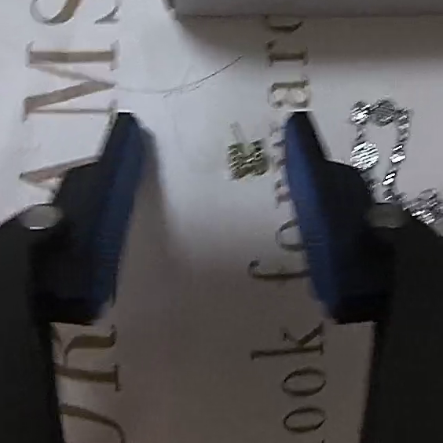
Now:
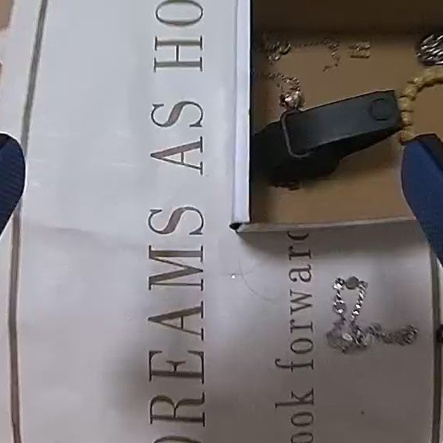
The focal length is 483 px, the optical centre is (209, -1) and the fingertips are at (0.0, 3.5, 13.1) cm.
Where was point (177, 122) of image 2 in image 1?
out of view
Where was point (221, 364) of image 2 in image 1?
[148, 266]
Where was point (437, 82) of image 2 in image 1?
out of view
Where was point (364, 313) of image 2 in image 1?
[409, 170]
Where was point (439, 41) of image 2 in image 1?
out of view
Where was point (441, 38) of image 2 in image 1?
out of view
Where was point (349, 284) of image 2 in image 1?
[378, 115]
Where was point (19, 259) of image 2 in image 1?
out of view
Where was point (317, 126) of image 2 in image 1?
out of view
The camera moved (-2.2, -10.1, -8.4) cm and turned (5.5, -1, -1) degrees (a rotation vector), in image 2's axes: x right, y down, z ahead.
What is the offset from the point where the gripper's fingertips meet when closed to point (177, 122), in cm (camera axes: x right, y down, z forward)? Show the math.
In image 1: out of view, so can't triangulate
Depth by eye ≈ 26.0 cm
Right of the camera = (x - centre x) · depth / focal length = (177 - 209) · 26.0 / 483 = -1.7 cm
Down from the camera = (y - centre y) · depth / focal length = (122 - (-1)) · 26.0 / 483 = 6.6 cm
From the fingertips = (right, down, depth) - fingertips = (-1.7, 6.6, 26.0) - (0.0, 3.5, 13.1) = (-1.7, 3.1, 12.9) cm
Is that point where the fingertips would close? no
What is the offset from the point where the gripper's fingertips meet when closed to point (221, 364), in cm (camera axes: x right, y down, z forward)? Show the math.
In image 1: (148, 266)
Lens distortion: too large to triangulate
Depth by eye ≈ 19.0 cm
Right of the camera ≈ 0.6 cm
Down from the camera ≈ 18.2 cm
From the fingertips = (right, down, depth) - fingertips = (0.6, 18.2, 19.0) - (0.0, 3.5, 13.1) = (0.6, 14.7, 5.9) cm
Is that point where the fingertips would close? no
